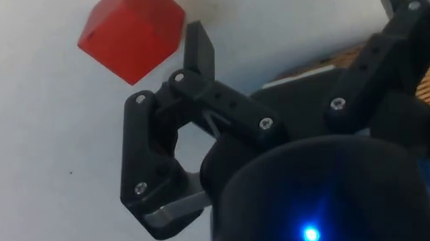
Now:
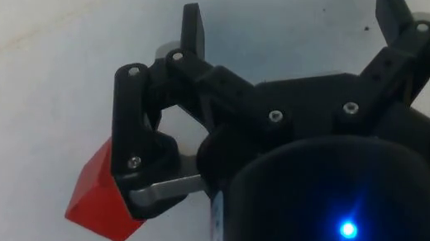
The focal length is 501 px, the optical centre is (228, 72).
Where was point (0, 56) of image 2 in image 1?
out of view
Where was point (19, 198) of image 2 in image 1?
[14, 39]
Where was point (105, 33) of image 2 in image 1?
out of view
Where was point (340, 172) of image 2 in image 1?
on the gripper
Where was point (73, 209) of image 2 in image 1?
[89, 35]
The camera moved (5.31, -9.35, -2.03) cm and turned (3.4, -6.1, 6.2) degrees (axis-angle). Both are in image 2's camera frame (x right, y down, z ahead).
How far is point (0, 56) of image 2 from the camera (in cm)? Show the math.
Match in image 1: out of view, so can't triangulate
Depth ≈ 34.3 cm
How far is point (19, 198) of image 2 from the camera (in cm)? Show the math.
Match in image 1: (14, 39)
Lens distortion: small
Without the rotation = (14, 39) rotated by (-3.4, 6.1, -6.2) degrees = (74, 89)
Shift in y = 89 − 198 = -109 px
Pixels from centre = 89 − 72 = 17 px
Depth = (focal length × move down − pixels from centre × move ahead) ÷ shift = (501 × (-9.35) − 17 × (-2.03)) ÷ (-109) = (-4684.35 − (-34.51)) ÷ (-109) = -4649.84 ÷ (-109) = 42.7 cm
